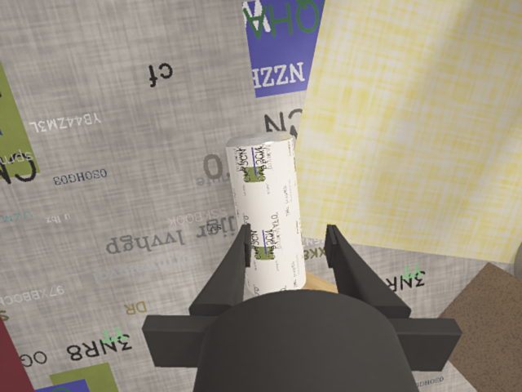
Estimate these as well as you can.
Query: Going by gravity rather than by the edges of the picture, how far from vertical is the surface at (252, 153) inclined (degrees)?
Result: 71°
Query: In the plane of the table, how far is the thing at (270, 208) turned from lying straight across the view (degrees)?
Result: 83°
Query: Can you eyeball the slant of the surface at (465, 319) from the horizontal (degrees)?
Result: 90°
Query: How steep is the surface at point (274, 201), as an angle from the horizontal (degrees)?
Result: 7°
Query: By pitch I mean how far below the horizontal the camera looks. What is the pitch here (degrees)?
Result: 74°
